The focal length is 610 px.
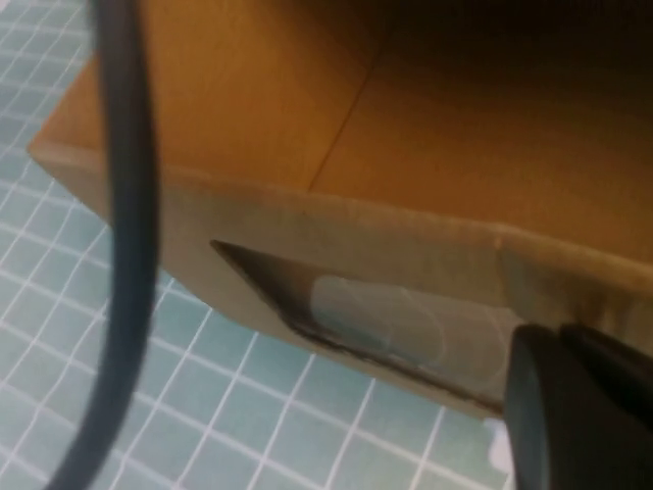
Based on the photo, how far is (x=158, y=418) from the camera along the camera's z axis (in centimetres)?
45.2

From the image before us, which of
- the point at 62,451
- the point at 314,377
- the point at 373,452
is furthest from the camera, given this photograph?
the point at 62,451

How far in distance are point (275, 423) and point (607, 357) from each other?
1.139 ft

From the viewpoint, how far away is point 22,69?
770 millimetres

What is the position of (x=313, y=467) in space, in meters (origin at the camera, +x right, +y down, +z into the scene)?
(-0.003, 0.137, 0.394)

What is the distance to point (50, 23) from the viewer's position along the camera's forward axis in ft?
2.64

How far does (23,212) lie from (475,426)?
48.8 centimetres

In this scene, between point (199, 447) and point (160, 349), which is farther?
point (160, 349)

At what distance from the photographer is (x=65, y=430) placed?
0.47 m

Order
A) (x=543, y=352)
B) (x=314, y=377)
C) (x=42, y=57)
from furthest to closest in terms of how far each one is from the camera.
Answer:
(x=42, y=57) > (x=314, y=377) > (x=543, y=352)

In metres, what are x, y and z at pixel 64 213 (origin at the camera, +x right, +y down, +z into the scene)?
(-0.246, -0.037, 0.604)

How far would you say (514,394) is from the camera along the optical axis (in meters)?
0.11

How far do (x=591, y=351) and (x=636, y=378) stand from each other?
0.01 m

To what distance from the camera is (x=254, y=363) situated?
44.7 cm

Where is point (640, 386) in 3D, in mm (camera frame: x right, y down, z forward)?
(44, 18, 85)

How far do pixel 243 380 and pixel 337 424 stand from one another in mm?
80

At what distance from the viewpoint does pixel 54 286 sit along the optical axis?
21.99 inches

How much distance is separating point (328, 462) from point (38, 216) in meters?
0.40

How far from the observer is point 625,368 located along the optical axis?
0.09 metres

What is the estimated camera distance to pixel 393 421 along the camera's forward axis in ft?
1.28

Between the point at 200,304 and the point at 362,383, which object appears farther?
the point at 200,304

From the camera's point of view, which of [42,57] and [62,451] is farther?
[42,57]

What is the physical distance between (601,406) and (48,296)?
1.819ft
